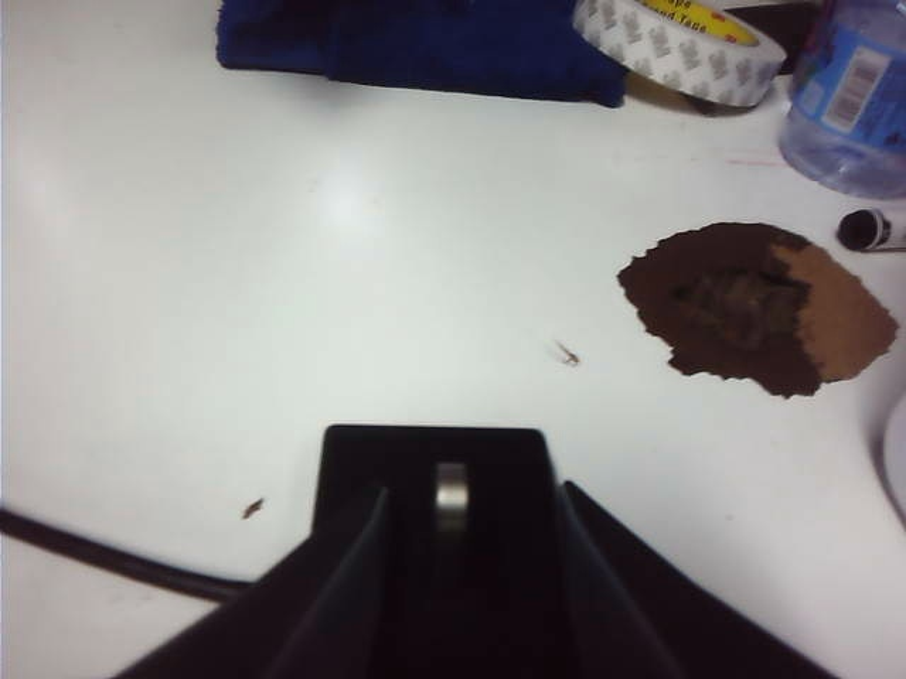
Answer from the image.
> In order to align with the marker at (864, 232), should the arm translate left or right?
right
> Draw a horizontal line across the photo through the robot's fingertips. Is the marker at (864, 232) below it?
no
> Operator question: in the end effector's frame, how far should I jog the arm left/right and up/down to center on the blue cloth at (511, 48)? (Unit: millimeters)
right by 26 mm and up by 42 mm
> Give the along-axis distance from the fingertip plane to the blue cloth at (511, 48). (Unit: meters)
0.241 m
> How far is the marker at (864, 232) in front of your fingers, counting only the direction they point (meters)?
0.135 m
